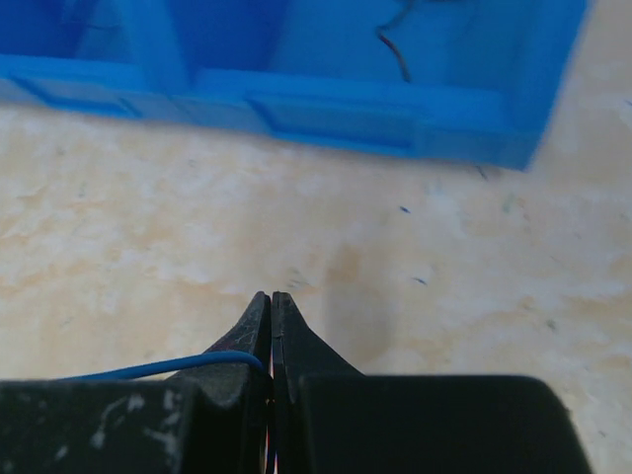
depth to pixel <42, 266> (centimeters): 25.2
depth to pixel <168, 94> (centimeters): 18.9
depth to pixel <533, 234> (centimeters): 18.7
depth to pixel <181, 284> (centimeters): 22.4
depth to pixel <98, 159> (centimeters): 26.2
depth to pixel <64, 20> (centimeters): 27.5
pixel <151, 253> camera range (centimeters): 23.4
